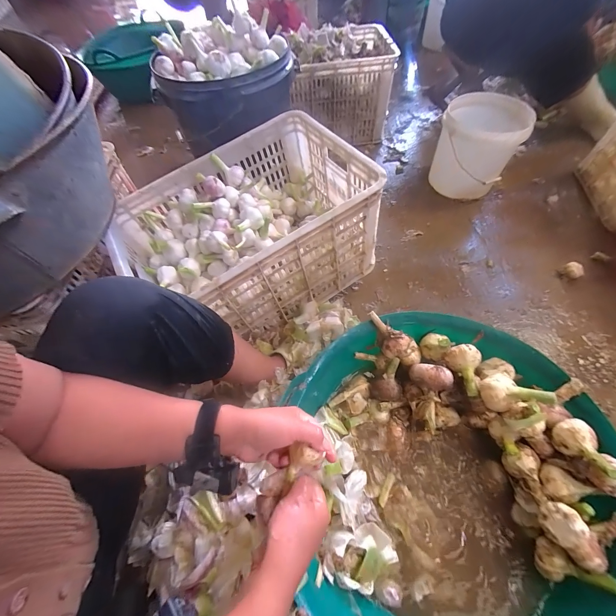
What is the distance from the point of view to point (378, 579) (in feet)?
1.508

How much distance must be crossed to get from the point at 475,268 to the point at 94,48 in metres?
1.985

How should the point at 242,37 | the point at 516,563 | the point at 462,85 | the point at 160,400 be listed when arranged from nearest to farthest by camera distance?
the point at 160,400 → the point at 516,563 → the point at 242,37 → the point at 462,85

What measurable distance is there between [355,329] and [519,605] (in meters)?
0.493

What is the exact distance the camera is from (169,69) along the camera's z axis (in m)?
0.747

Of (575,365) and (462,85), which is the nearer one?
(575,365)

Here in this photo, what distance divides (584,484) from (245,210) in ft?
2.566

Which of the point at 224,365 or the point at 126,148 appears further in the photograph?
the point at 126,148

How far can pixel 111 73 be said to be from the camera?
1.464 m

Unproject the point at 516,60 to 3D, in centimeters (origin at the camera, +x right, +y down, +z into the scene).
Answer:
(93.9, -111.0, 127.8)

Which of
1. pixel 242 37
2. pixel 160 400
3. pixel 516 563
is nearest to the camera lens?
pixel 160 400

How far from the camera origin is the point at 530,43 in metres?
1.224

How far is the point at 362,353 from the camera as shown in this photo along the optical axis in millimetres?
588

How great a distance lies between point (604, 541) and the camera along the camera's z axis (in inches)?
16.15

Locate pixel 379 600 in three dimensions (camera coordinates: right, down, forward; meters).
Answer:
(0.114, 0.466, 0.452)

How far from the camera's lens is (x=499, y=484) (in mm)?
509

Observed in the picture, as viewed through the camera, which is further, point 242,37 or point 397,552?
point 242,37

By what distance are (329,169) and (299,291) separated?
319 mm

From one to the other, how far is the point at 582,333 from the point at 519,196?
1.768ft

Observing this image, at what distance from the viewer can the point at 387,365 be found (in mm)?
576

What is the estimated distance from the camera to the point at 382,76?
962 millimetres

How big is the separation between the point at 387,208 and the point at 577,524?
0.877 m

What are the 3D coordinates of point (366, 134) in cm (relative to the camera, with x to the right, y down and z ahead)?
(23.8, -70.3, 115.2)
